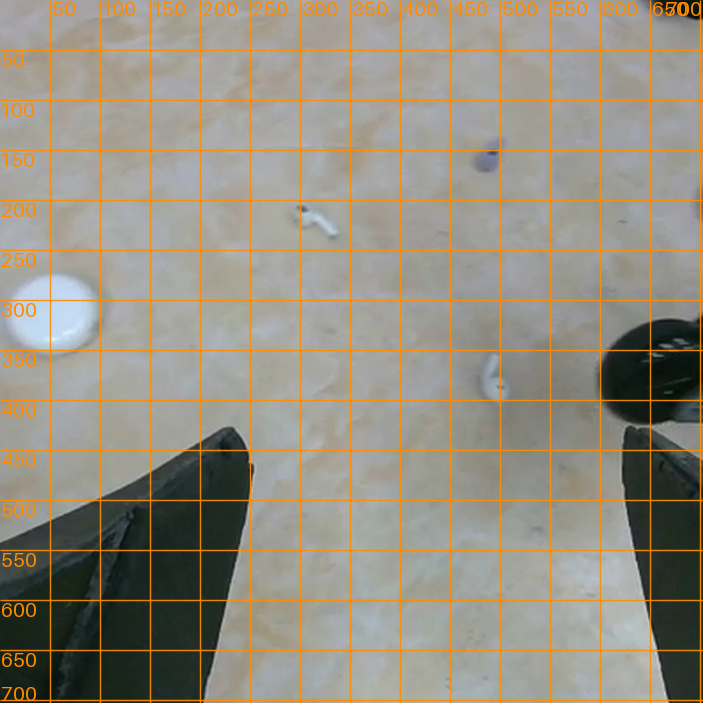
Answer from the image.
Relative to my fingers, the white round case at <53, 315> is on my left.
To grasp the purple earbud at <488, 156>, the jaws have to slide right.
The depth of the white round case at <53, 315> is 39 centimeters.
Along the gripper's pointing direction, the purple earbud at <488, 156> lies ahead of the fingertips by 34 centimeters.
